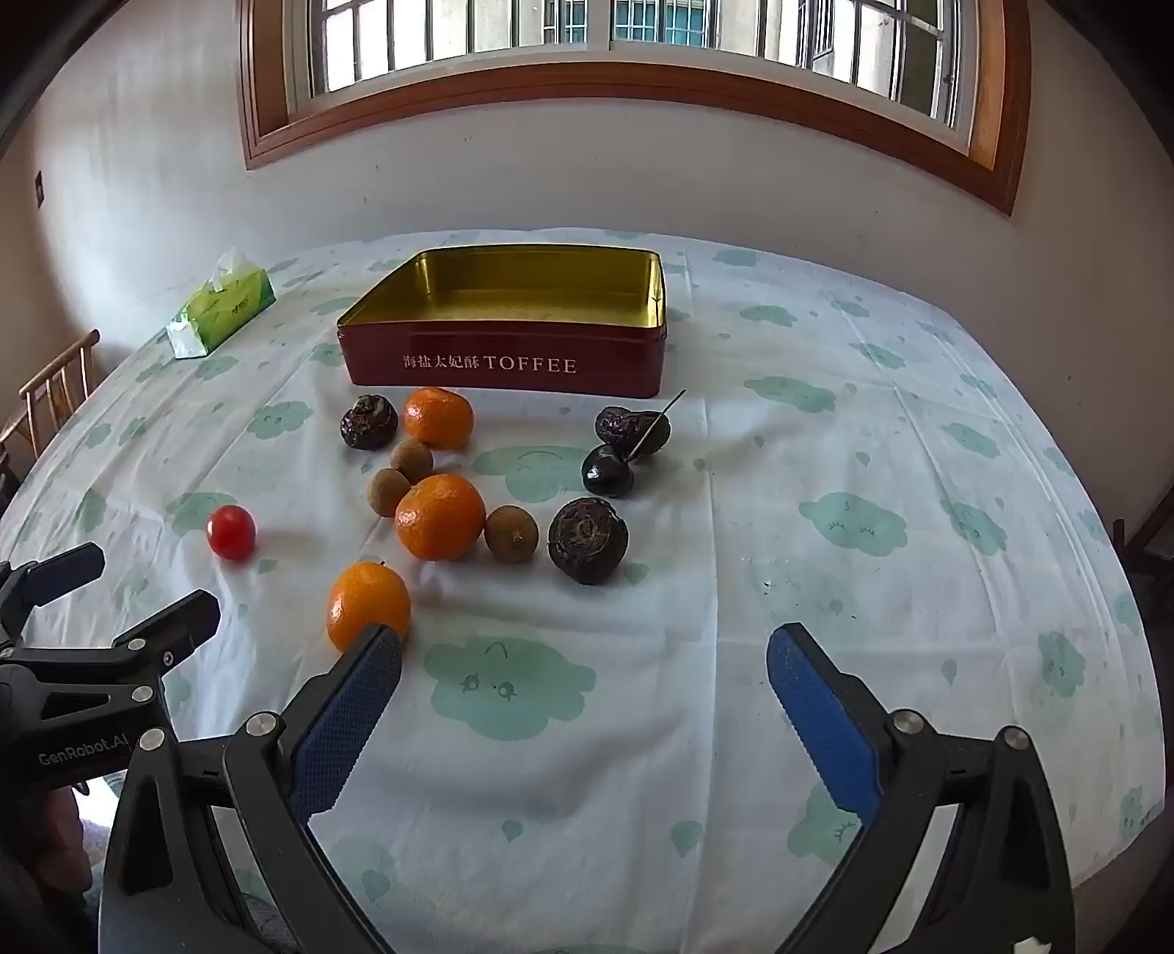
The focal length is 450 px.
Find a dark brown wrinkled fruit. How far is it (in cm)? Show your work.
Pixel: (588, 534)
Opposite edges: (556, 513), (619, 564)
Size in the image = √((619 - 556)² + (564 - 513)²) = 81 px
Physical size ≈ 3.5 cm
Distance = focal length · physical size / size in the image = 450 · 3.5 / 81 = 19.4 cm
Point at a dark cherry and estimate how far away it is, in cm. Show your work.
Pixel: (609, 475)
Opposite edges: (588, 454), (623, 495)
Size in the image = √((623 - 588)² + (495 - 454)²) = 54 px
Physical size ≈ 2.7 cm
Distance = focal length · physical size / size in the image = 450 · 2.7 / 54 = 22.5 cm
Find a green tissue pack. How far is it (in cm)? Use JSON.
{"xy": [238, 289], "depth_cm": 39.1}
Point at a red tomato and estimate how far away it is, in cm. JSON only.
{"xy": [230, 525], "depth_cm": 18.6}
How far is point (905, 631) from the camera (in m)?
0.177
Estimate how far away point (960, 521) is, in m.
0.224
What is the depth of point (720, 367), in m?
0.324
